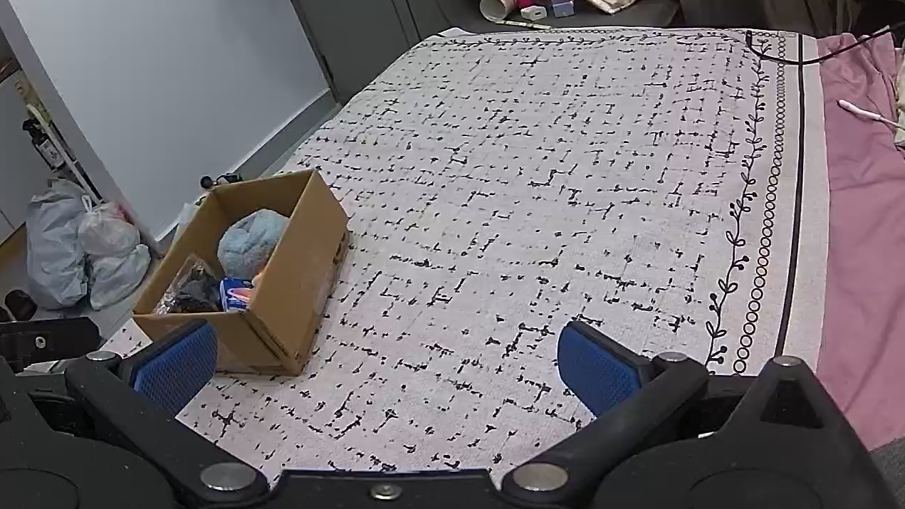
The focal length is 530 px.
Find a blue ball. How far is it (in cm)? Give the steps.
Pixel: (253, 235)
Endpoints: (225, 279), (269, 209)
Size in the image = sqrt((269 - 225)**2 + (279 - 209)**2) = 83 px
Physical size ~ 8.9 cm
Depth = focal length * physical size / size in the image = 530 * 8.9 / 83 = 56.8 cm
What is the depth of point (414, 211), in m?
0.576
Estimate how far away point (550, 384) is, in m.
0.346
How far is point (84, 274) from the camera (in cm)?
148.6
